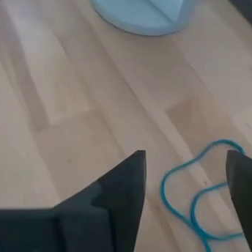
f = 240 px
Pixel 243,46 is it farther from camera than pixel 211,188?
Yes

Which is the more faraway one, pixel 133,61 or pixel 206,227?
Pixel 133,61

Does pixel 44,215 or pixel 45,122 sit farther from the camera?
Pixel 45,122

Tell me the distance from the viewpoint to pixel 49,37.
0.196 m

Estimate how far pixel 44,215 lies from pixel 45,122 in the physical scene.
0.137 m

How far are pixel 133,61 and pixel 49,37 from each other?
0.068 m

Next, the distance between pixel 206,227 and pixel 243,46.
0.168 m

